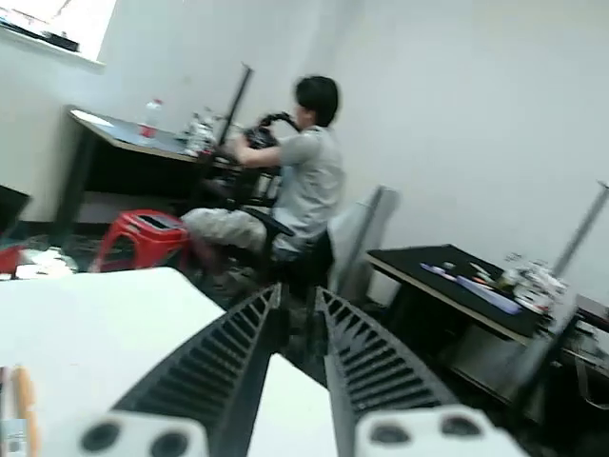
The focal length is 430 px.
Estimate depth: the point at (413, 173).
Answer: 275 cm
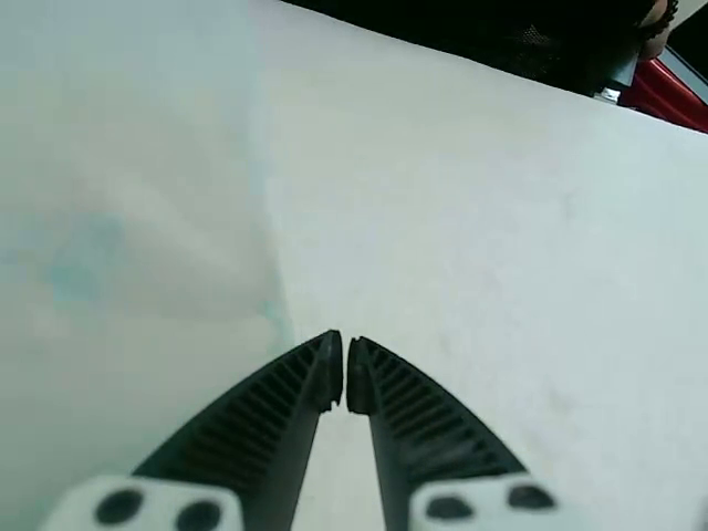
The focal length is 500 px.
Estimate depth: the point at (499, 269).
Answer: 26 cm
